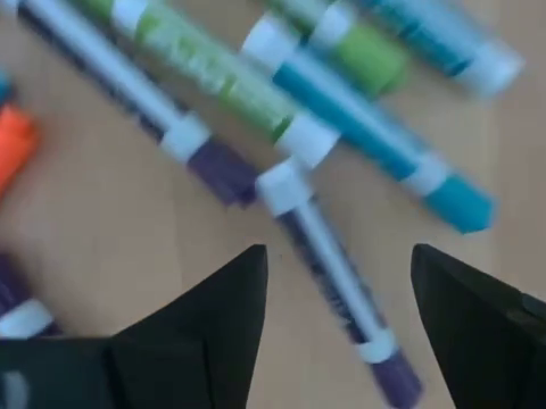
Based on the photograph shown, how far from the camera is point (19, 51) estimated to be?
147 millimetres

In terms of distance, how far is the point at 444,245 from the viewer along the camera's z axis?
16.3cm

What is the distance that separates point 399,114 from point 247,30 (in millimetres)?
72

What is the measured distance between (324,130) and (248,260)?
6.9cm

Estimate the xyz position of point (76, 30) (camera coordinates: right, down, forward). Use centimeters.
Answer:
(-7.0, -6.2, 13.5)

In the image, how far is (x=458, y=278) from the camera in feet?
0.26

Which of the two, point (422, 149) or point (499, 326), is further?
point (422, 149)

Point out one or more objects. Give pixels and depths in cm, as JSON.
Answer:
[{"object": "purple-capped marker", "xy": [328, 278], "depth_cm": 15.0}]

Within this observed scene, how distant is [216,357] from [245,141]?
0.10 meters

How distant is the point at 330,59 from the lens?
0.462 ft

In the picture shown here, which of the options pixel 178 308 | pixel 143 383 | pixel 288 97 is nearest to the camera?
pixel 143 383

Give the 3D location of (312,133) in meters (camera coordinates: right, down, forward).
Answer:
(0.015, -0.027, 0.142)

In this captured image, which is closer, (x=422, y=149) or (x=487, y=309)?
(x=487, y=309)

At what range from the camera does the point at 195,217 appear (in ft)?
0.52

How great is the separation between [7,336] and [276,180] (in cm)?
12.3

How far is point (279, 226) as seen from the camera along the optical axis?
0.523ft

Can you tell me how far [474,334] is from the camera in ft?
0.24

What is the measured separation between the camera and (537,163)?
0.16 meters
